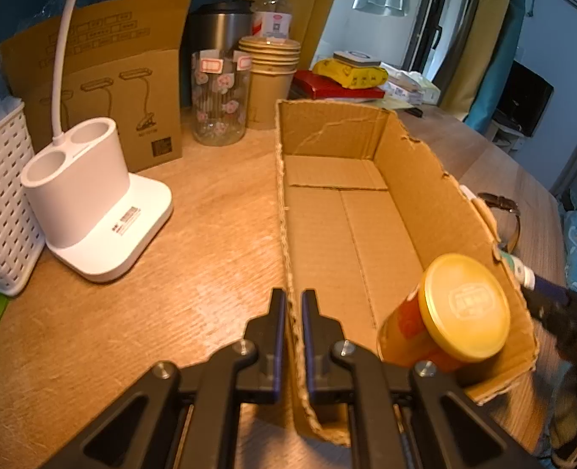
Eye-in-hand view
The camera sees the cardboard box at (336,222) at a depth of 0.215 m.
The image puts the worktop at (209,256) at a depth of 0.180 m.
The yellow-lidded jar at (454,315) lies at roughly 0.092 m from the camera.
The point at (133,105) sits 0.182 m from the camera.
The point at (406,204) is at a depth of 0.219 m.
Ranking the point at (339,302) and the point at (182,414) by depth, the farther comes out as the point at (339,302).
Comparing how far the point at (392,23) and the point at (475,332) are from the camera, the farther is the point at (392,23).
